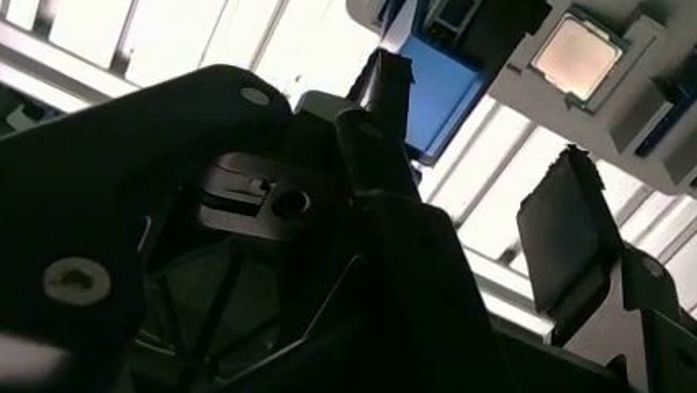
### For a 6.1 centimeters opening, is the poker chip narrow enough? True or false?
I can't answer that: there isn't a poker chip in the photo.

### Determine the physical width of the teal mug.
This image doesn't seem to have a teal mug in it.

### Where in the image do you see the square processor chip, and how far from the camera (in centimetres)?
(576, 58), 30.6 centimeters

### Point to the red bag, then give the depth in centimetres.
This photo doesn't show any red bag.

